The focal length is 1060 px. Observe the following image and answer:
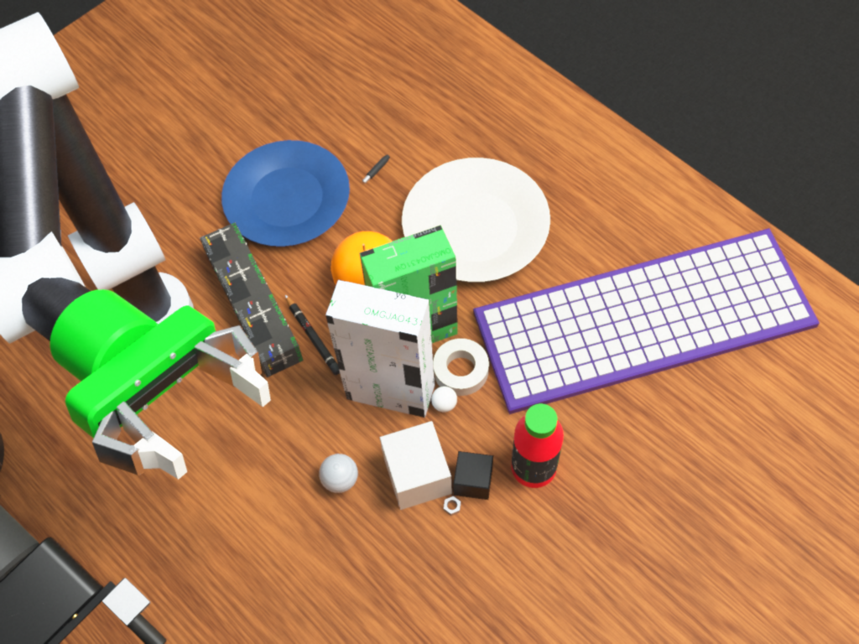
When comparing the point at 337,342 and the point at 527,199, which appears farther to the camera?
the point at 527,199

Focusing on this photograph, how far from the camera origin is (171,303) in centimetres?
117.9

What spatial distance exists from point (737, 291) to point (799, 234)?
0.90 metres

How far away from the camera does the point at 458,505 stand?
3.567 ft

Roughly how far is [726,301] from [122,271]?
2.122ft

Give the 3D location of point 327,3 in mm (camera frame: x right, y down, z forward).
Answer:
(-137, -429, 1430)

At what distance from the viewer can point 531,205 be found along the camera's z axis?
1.25 meters

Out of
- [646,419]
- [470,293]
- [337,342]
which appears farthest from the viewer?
[470,293]

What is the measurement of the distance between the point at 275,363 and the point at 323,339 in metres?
0.07

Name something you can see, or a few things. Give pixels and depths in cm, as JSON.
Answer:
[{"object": "box", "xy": [252, 299], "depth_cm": 117.4}]

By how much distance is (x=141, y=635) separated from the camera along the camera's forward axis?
80.5 centimetres

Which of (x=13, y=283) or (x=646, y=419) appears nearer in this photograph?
(x=13, y=283)

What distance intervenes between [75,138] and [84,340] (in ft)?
0.75

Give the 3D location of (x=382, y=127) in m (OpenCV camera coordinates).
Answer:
(-0.059, -0.244, 1.329)

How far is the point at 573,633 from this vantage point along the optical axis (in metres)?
1.03

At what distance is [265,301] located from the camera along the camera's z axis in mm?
1172

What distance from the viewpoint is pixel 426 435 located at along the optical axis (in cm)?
107.4

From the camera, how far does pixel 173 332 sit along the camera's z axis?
80.7 cm
